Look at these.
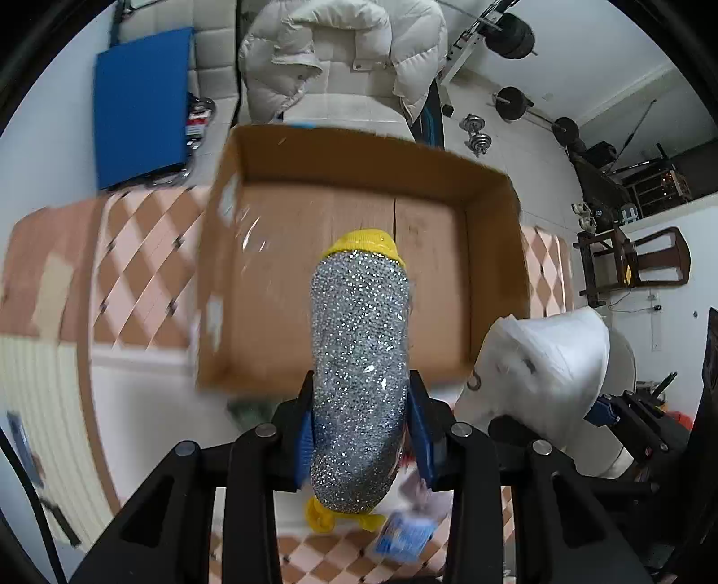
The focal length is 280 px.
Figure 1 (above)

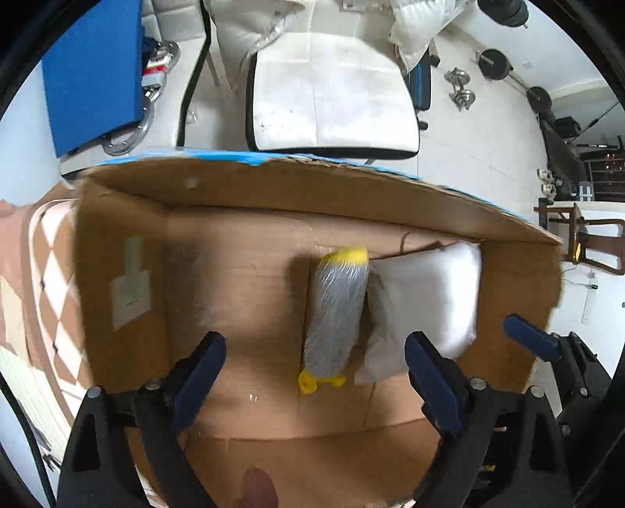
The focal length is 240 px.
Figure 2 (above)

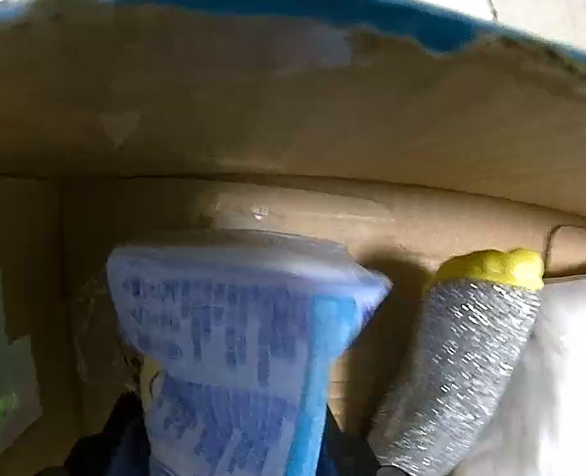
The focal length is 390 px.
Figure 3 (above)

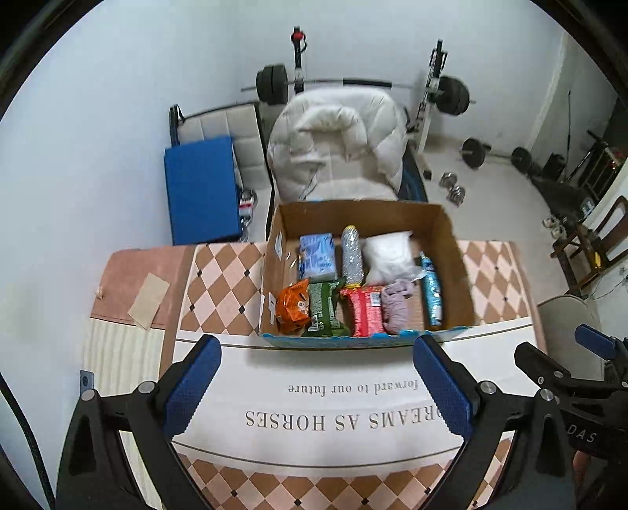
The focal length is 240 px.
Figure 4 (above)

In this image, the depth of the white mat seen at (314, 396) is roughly 38cm.
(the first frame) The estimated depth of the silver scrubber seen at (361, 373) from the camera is 9cm.
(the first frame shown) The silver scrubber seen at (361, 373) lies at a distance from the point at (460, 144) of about 172cm.
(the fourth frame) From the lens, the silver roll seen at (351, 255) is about 46cm away.
